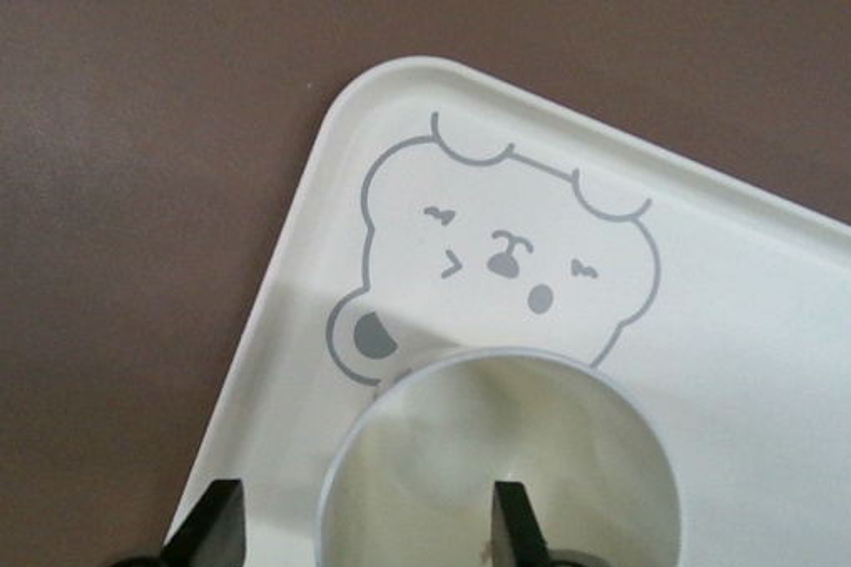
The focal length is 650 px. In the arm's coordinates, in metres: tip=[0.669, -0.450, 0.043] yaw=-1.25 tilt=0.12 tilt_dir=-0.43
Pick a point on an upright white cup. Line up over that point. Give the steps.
Upright white cup: at (427, 549)
Spot straight below the gripper: (365, 516)
Gap right in the image ≈ 0.018 m
Gap up in the image ≈ -0.013 m
Image right, in the arm's axes = (cos(yaw), sin(yaw)) = (cos(-1.25), sin(-1.25)) = (0.315, -0.949)
Image up, in the arm's axes = (-sin(yaw), cos(yaw)) = (0.949, 0.315)
Move = gap right × image right + gap up × image up = 0.018 × (0.315, -0.949) + (-0.013) × (0.949, 0.315) = (-0.007, -0.021) m
Goal = tip + move = (0.669, -0.450) + (-0.007, -0.021) = (0.662, -0.471) m
Distance to move = √((-0.007)² + (-0.021)²) = 0.022 m
Lined up before moving (within 0.02 m)? 0.022 ≥ 0.02, so no
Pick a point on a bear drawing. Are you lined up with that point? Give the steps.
Bear drawing: at (502, 256)
Spot straight below the gripper: (365, 516)
Gap right in the image ≈ 0.047 m
Gap up in the image ≈ 0.072 m
Image right, in the arm's axes = (cos(yaw), sin(yaw)) = (cos(-1.25), sin(-1.25)) = (0.315, -0.949)
Image up, in the arm's axes = (-sin(yaw), cos(yaw)) = (0.949, 0.315)
Move = gap right × image right + gap up × image up = 0.047 × (0.315, -0.949) + 0.072 × (0.949, 0.315) = (0.083, -0.022) m
Goal = tip + move = (0.669, -0.450) + (0.083, -0.022) = (0.752, -0.472) m
Distance to move = √(0.083² + (-0.022)²) = 0.086 m
Lined up (within 0.02 m)? 0.086 ≥ 0.02, so no
